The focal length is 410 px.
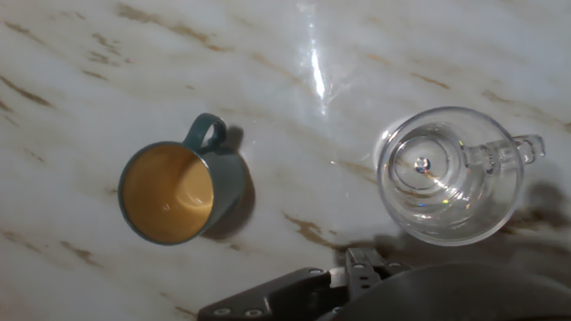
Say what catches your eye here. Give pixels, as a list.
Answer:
- glass cup (451, 175)

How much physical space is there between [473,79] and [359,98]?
0.106 m

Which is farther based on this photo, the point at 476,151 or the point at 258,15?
the point at 258,15

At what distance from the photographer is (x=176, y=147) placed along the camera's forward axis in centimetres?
33.7

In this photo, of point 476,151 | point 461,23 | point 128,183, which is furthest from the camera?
point 461,23

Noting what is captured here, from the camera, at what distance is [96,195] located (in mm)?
457

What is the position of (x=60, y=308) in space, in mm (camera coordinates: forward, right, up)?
(475, -256, -169)

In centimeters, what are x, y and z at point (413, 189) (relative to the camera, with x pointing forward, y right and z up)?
(39.1, 12.2, -2.7)

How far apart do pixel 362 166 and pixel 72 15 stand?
0.345 meters

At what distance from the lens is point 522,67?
0.376 m

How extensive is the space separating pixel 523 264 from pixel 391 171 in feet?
0.499

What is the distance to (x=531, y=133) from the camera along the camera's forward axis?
1.246 ft

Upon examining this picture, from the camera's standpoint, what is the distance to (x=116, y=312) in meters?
0.464

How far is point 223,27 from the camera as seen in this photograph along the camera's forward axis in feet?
1.378

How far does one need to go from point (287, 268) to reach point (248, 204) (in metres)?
0.078

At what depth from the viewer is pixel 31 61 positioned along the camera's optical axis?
0.457 m

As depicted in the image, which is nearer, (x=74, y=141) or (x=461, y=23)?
(x=461, y=23)

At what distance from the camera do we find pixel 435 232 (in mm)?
291
